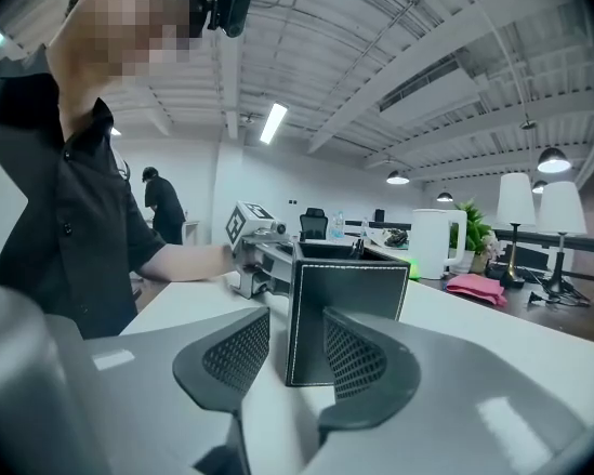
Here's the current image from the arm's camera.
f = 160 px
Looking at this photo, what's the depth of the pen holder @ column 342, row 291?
10.9 centimetres.
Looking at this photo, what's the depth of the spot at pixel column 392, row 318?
11.5 centimetres.
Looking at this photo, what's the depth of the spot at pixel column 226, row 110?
216.4 centimetres.
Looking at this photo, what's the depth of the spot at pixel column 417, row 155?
316.4 centimetres.
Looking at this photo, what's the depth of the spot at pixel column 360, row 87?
176.3 centimetres.
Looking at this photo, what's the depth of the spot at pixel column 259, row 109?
250.4 centimetres.
